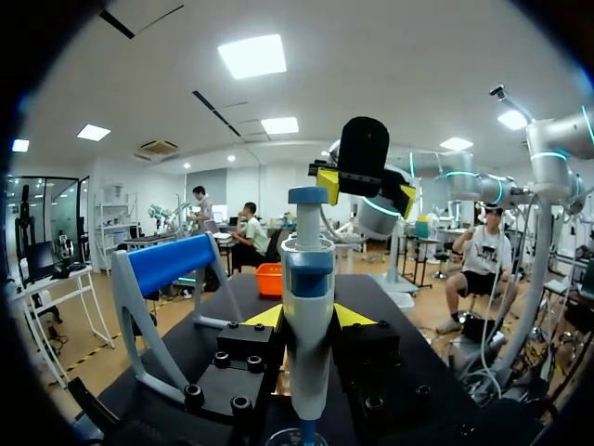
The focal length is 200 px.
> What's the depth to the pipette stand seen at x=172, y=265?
0.9 feet.
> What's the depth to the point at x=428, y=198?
17.8 feet.
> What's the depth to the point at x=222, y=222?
18.0 feet.
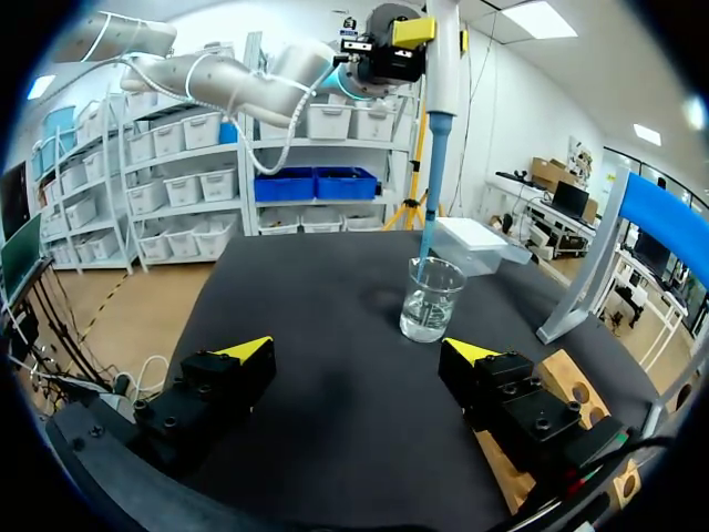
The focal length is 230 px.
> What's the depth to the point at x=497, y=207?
7.8 feet.
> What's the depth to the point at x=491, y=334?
0.9 feet.
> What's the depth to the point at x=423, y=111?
4.4 feet.
